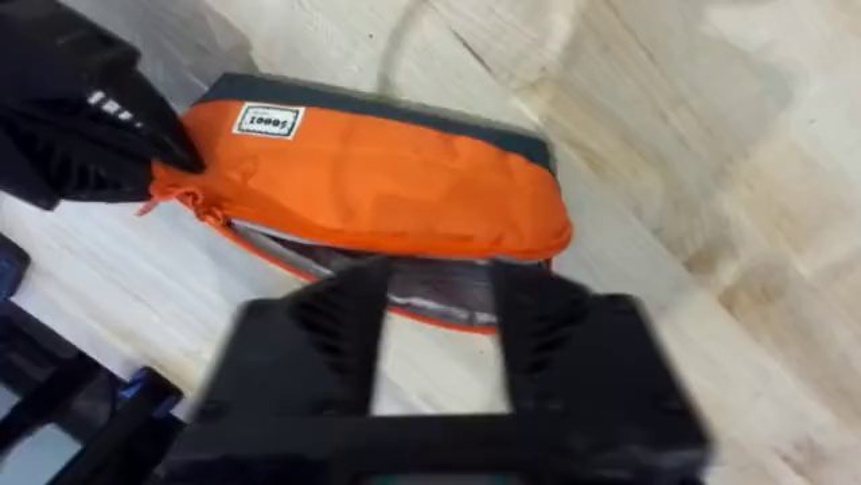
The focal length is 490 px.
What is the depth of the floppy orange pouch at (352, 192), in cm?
25.6
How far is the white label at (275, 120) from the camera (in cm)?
28.6
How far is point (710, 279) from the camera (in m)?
0.309
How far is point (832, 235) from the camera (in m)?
0.282
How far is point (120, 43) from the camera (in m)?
0.227
